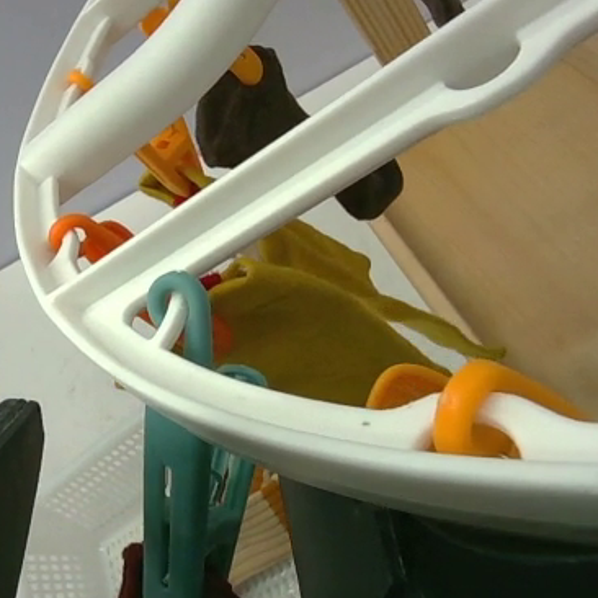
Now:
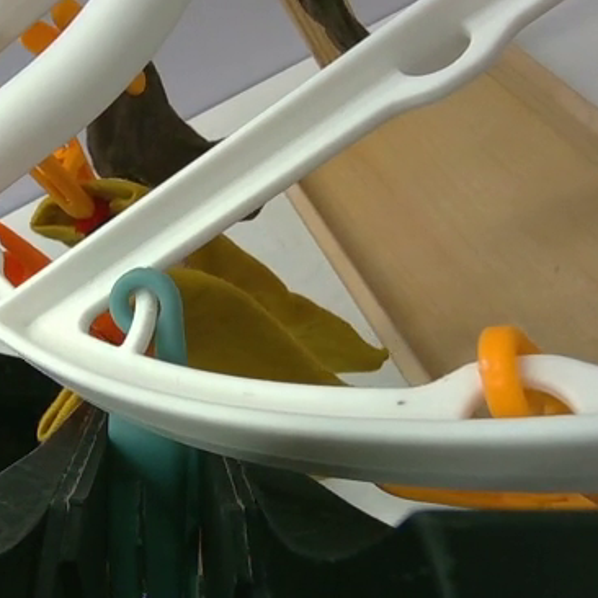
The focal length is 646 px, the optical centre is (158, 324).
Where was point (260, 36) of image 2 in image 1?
[319, 40]
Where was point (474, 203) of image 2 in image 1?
[557, 202]
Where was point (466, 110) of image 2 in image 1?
[544, 104]
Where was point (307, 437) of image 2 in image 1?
moved
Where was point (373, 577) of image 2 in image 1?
on the gripper
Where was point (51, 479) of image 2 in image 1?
on the gripper
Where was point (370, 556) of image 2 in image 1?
on the gripper
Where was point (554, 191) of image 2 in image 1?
out of view
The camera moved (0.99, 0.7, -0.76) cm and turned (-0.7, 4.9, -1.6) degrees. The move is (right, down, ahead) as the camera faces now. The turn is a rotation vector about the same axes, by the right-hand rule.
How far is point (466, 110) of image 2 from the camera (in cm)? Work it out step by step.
Same point in image 1: (544, 104)
Lens distortion: small
Without the rotation = (544, 104) rotated by (0.7, -4.9, 1.6) degrees = (480, 115)
Parallax in x = 480 - 466 = 14 px
Pixels from centre = 480 - 158 = 322 px
Depth = (focal length * move right - pixels from centre * move ahead) / parallax = (646 * 0.99 - 322 * (-0.76)) / 14 = (639.54 - (-244.72)) / 14 = 884.26 / 14 = 63.2 cm
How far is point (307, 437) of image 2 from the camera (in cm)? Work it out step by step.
Same point in image 1: it moved, so can't triangulate
Depth by eye ≈ 8.1 cm
